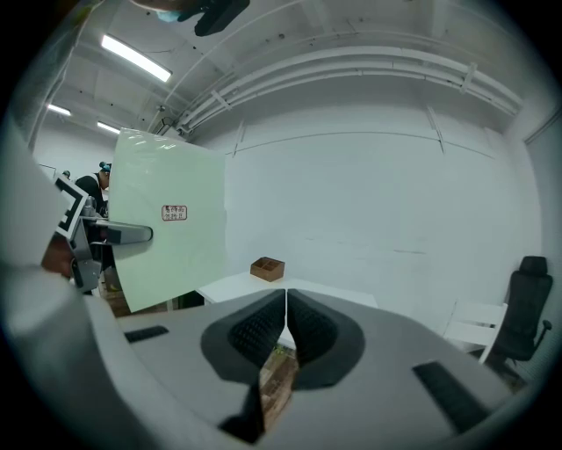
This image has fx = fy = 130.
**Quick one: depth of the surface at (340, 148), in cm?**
About 111.3 cm from the camera.

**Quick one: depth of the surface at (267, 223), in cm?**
About 136.1 cm from the camera.

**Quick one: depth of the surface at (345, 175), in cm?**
About 107.6 cm from the camera.

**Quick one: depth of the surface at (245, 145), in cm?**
About 166.2 cm from the camera.

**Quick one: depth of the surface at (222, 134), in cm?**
About 200.0 cm from the camera.

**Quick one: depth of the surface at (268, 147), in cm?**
About 148.1 cm from the camera.

